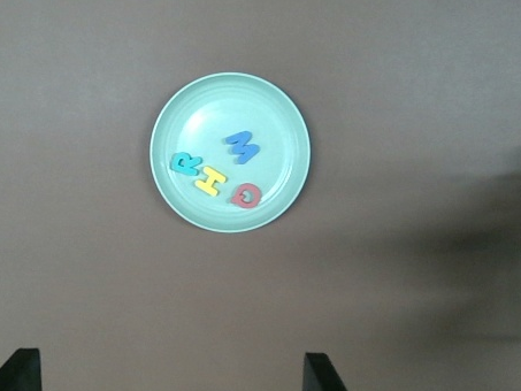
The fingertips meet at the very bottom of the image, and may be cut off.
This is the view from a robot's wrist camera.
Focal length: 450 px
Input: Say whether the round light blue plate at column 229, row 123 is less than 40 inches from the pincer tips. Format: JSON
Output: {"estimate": true}
